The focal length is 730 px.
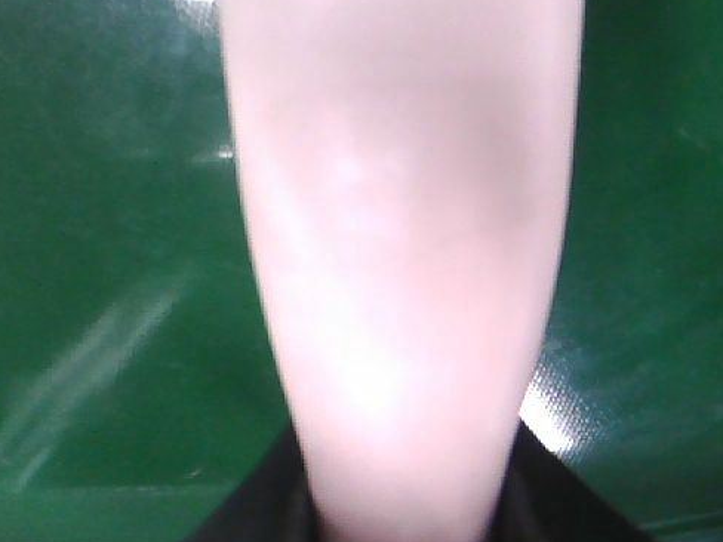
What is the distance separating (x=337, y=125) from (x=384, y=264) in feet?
0.052

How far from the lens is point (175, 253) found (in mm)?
157

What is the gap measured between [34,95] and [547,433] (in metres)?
0.131

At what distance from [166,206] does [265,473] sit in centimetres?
7.8

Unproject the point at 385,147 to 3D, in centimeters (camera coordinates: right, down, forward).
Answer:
(0.3, -1.3, 7.5)

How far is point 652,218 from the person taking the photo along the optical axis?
0.483 ft

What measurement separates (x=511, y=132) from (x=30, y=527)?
168 mm

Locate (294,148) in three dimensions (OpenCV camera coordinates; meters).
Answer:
(-0.007, -0.013, 0.078)

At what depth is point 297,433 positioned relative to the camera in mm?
99

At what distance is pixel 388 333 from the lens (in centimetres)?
8.2

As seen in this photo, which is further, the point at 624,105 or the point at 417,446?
the point at 624,105

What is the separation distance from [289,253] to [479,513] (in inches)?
1.63

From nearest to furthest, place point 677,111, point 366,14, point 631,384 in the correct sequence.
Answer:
point 366,14 < point 677,111 < point 631,384

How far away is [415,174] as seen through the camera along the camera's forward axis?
0.250ft

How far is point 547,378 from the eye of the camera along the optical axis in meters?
0.164

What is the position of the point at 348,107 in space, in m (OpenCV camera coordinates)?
(-0.001, -0.017, 0.074)

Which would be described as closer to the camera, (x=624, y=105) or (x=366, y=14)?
(x=366, y=14)

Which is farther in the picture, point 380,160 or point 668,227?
point 668,227

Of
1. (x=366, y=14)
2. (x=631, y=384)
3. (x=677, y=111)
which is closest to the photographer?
(x=366, y=14)

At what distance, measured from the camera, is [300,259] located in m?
0.083

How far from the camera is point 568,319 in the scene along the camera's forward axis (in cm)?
15.7

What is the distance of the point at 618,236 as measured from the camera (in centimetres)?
14.9

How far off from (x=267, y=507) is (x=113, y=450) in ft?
0.354
